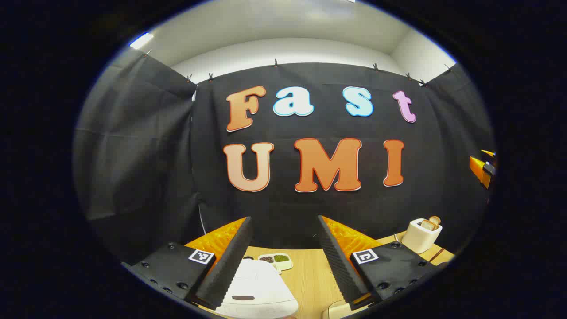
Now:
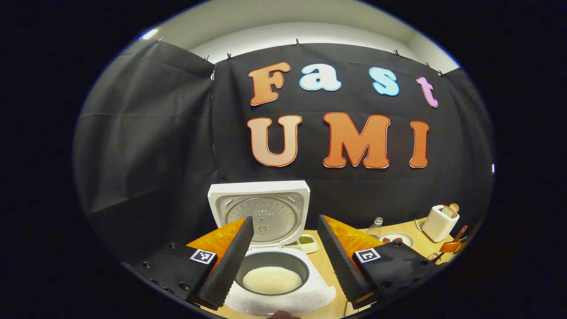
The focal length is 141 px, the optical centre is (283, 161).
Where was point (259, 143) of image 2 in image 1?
[234, 169]
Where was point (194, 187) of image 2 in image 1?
[174, 207]
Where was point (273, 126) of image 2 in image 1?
[247, 153]
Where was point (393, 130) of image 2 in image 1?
[365, 151]
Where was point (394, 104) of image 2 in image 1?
[367, 125]
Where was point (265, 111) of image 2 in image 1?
[240, 138]
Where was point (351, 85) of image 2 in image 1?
[324, 108]
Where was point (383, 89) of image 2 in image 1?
[356, 110]
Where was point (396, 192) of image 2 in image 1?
[370, 211]
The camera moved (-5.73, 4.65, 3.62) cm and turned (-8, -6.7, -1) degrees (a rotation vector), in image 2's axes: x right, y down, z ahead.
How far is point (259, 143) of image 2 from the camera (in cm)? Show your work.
Match in image 1: (234, 169)
Lens distortion: small
Corrected for the turn = (234, 169) rotated by (8, 6.7, 1) degrees = (252, 149)
Disparity in x = 252 - 259 = -7 px, too small to triangulate
Depth: about 79.7 cm
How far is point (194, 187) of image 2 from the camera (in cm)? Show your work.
Match in image 1: (174, 207)
Lens distortion: too large to triangulate
Depth: about 71.3 cm
